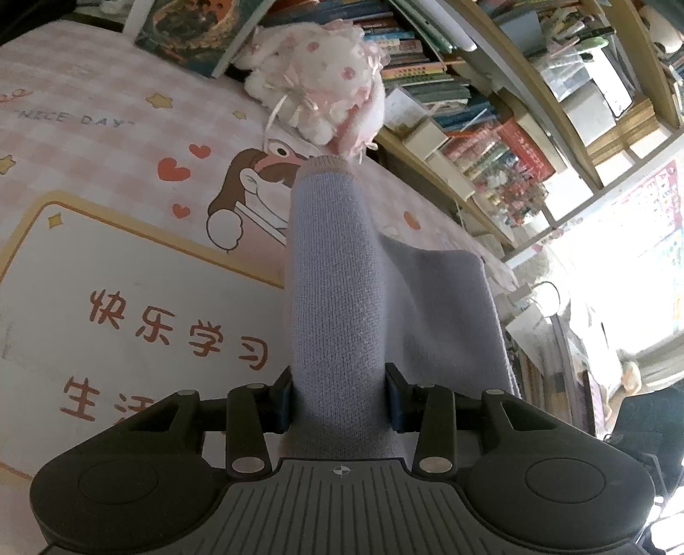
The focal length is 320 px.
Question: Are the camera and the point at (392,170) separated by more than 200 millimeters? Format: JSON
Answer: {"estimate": true}

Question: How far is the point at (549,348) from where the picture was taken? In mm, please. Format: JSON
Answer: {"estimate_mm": 433}

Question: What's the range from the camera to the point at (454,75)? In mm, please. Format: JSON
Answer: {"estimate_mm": 477}

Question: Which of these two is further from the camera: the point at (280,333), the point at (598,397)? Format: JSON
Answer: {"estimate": "point at (598,397)"}

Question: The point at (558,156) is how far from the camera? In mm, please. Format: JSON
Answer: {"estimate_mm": 560}

